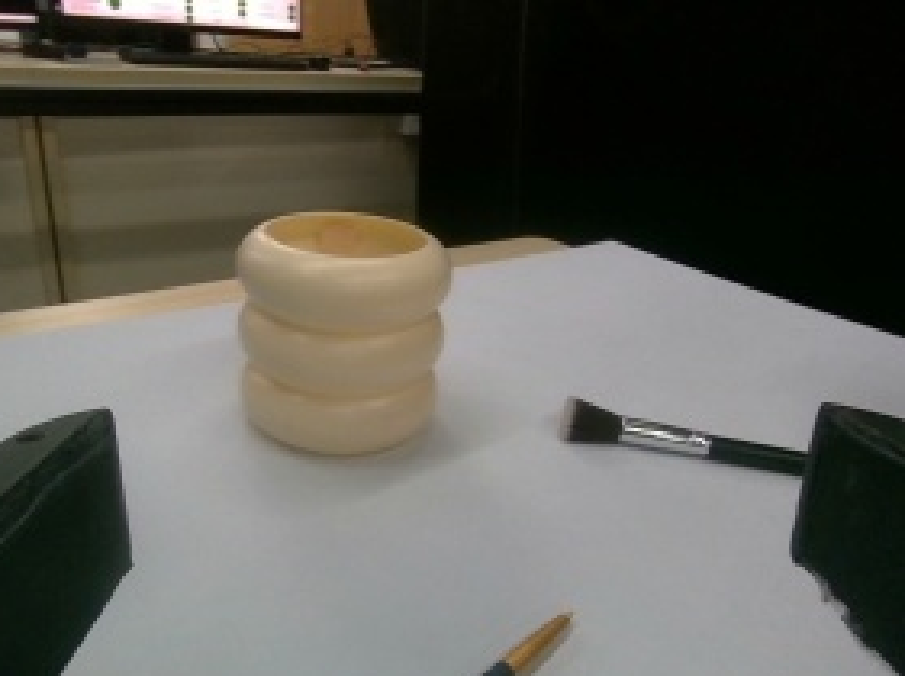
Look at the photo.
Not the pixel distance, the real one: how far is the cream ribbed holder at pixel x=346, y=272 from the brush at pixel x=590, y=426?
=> About 0.158 m.
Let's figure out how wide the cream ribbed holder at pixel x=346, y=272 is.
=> About 0.096 m.
